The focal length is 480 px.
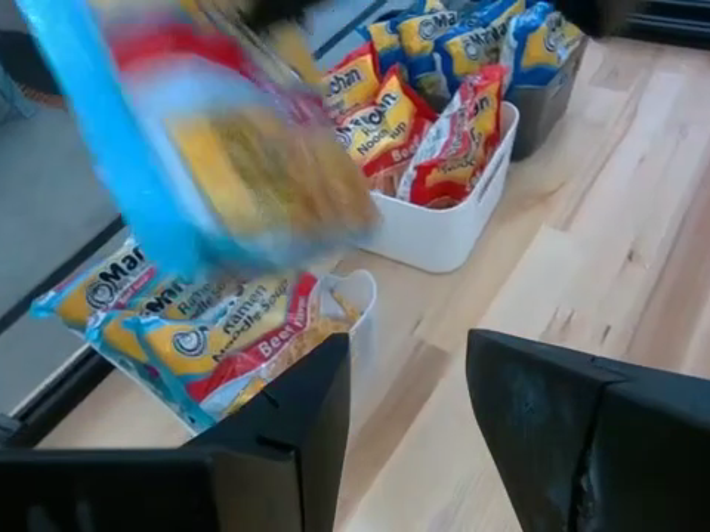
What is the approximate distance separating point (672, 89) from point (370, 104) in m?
0.33

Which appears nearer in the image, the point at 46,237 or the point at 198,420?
the point at 198,420

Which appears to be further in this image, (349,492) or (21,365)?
(21,365)

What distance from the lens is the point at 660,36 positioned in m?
0.54

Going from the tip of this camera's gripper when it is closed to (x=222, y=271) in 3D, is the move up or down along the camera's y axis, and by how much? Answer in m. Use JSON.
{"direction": "up", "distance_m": 0.019}

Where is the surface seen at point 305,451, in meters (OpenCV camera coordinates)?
(-0.006, 0.024, 0.062)

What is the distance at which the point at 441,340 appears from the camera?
1.178ft

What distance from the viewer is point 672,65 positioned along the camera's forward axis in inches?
20.16

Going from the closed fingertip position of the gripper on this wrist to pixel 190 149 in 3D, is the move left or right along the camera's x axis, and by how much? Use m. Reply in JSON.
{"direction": "left", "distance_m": 0.055}

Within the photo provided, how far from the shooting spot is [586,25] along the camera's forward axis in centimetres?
16.2

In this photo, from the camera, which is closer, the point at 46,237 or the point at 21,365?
the point at 21,365

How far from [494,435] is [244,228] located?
8.0 cm

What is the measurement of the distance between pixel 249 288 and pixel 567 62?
0.34 metres

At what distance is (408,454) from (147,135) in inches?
10.20

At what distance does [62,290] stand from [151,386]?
8.2 cm

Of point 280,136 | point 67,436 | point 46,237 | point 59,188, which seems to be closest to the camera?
point 280,136

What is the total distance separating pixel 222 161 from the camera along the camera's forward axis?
131 millimetres

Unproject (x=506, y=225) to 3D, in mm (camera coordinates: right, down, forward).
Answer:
(133, -36, 418)

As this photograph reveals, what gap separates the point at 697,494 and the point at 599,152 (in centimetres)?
47.6

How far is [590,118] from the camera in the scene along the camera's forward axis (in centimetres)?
48.6

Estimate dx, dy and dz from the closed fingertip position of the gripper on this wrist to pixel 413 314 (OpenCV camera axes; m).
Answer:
(0.035, 0.018, 0.271)

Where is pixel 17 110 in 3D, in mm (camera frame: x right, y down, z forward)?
(-1650, -762, 2348)

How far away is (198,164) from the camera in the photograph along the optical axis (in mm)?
127

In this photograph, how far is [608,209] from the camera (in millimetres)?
407

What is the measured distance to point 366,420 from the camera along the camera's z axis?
1.088 ft

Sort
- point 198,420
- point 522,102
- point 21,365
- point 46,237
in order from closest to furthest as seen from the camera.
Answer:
point 198,420 → point 522,102 → point 21,365 → point 46,237

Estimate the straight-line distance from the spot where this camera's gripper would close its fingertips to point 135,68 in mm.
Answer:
104
